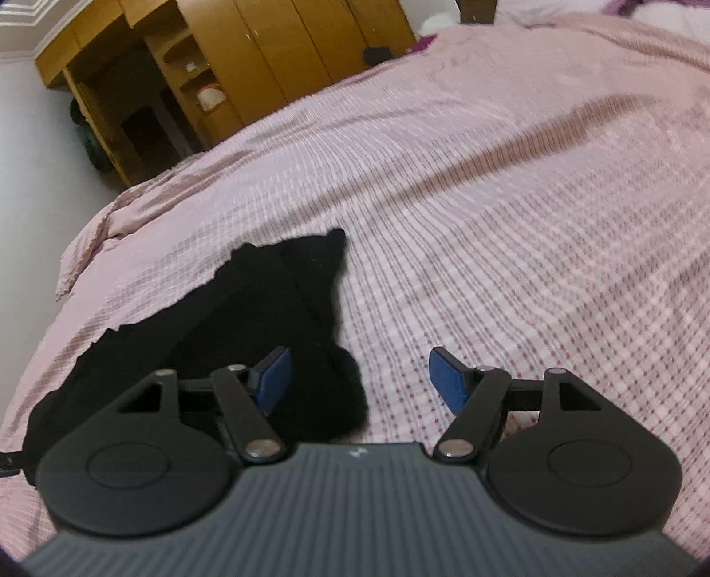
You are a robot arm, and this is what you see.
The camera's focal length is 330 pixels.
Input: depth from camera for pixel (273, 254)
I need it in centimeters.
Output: 31
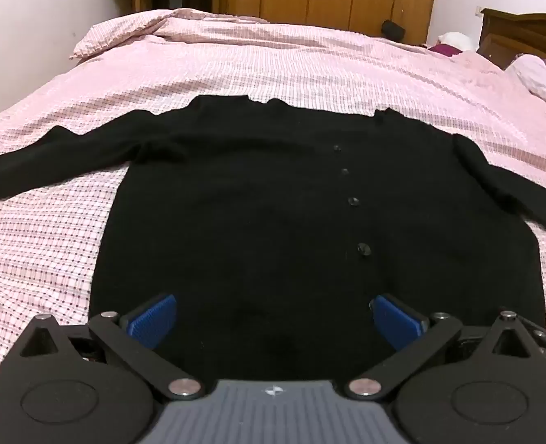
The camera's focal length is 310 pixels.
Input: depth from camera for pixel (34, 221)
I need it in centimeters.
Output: 24
